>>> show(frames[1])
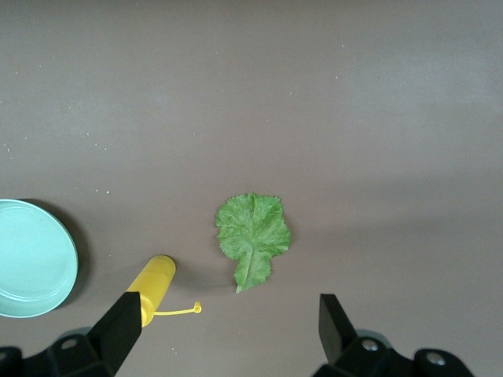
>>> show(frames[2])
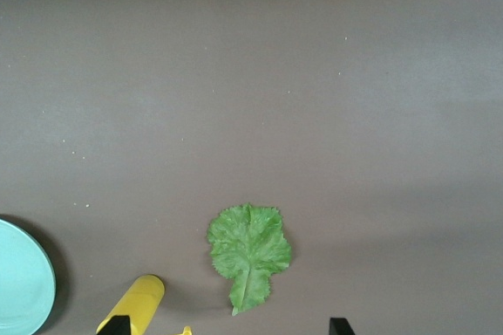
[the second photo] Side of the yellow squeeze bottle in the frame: left.
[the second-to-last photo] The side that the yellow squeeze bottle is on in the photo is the left.
